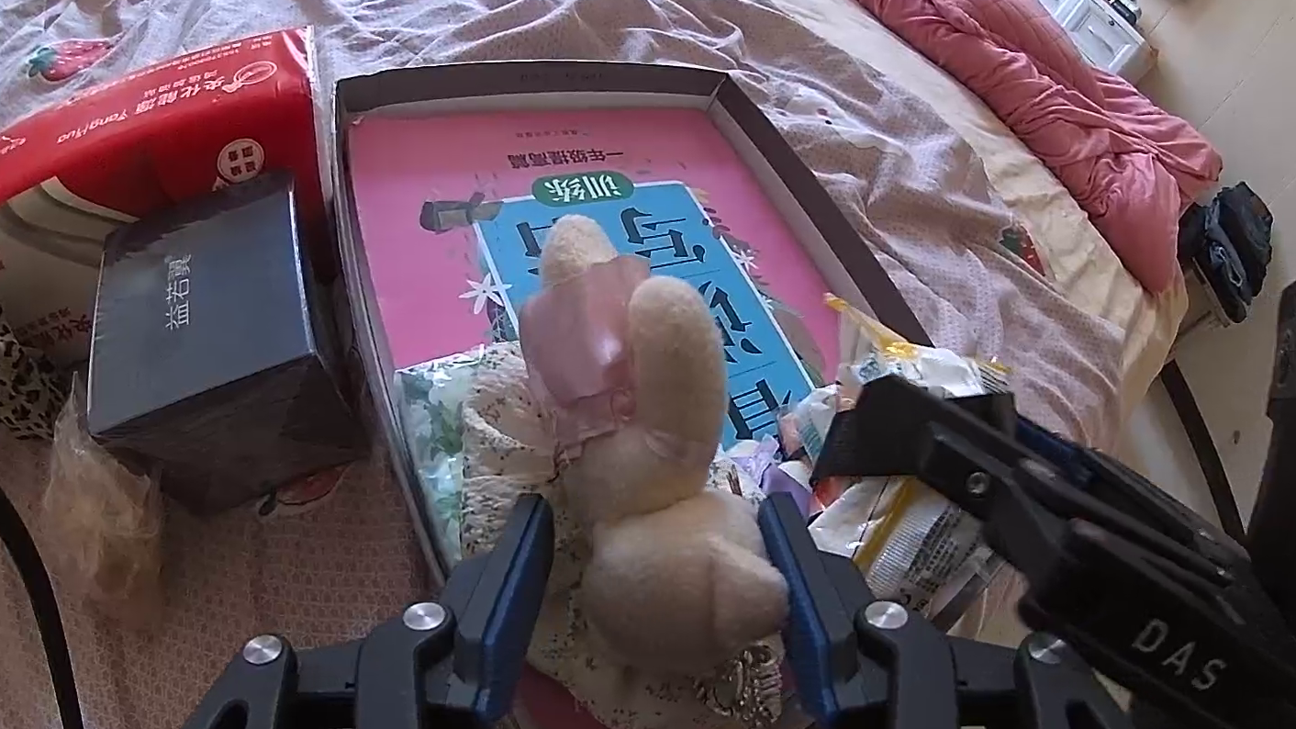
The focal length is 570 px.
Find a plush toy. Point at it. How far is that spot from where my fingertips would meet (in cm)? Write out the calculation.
Where the fingertips would meet: pixel (658, 509), depth ~ 13.1 cm
Plush toy: pixel (621, 347), depth ~ 10.2 cm
Ahead = object depth - fingertip depth = 10.2 - 13.1 = -2.9 cm
Right of the fingertips ~ -0.7 cm
Down from the fingertips ~ -3.7 cm
Total distance = sqrt(ahead**2 + right**2 + down**2) = sqrt((-2.9)**2 + (-0.7)**2 + (-3.7)**2) = 4.8 cm
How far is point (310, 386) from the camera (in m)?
0.125
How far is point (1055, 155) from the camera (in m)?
0.583
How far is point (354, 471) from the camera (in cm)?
16.6
